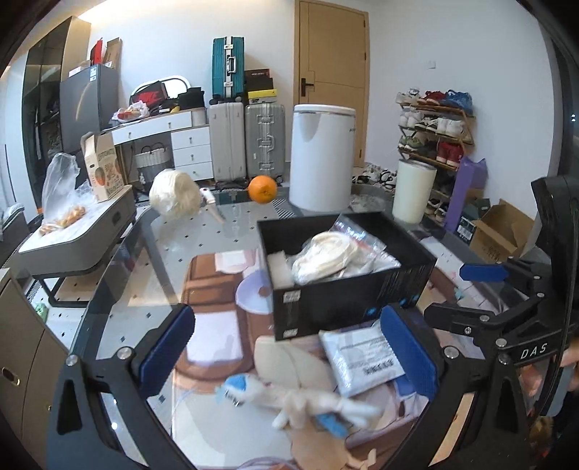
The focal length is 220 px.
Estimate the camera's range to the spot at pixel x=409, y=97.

About 132.2 centimeters

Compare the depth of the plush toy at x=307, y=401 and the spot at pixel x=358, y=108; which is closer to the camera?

The plush toy at x=307, y=401

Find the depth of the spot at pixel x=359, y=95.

About 211.5 centimeters

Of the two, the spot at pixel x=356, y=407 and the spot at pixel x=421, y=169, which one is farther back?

The spot at pixel x=421, y=169

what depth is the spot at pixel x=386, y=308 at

About 10.3 centimeters

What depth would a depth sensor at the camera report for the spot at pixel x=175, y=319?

About 8.6 centimeters

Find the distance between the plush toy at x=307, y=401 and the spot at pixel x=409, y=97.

About 198.7 centimeters

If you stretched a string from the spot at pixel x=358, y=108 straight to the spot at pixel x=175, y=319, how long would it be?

About 279.1 centimeters

